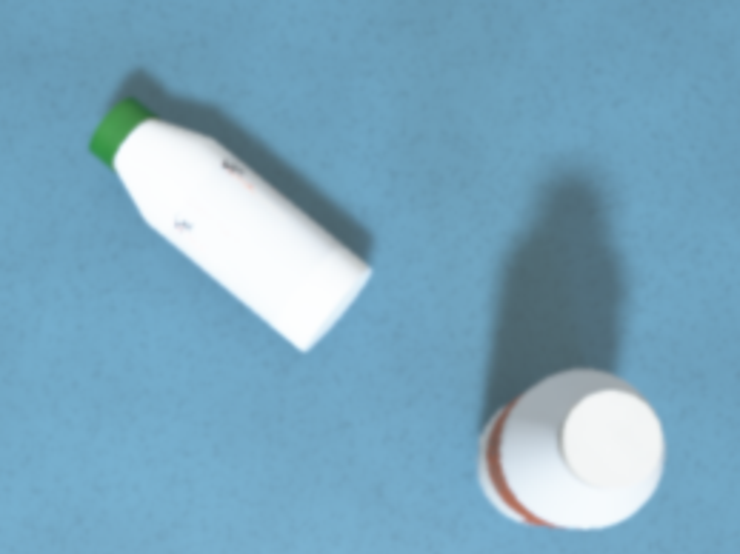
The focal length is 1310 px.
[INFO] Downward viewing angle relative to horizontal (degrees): 80°
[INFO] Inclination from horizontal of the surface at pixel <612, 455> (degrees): 0°
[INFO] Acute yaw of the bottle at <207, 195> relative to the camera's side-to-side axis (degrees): 40°
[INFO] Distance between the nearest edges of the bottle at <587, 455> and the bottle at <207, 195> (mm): 77 mm
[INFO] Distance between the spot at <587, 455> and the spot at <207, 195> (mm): 201 mm
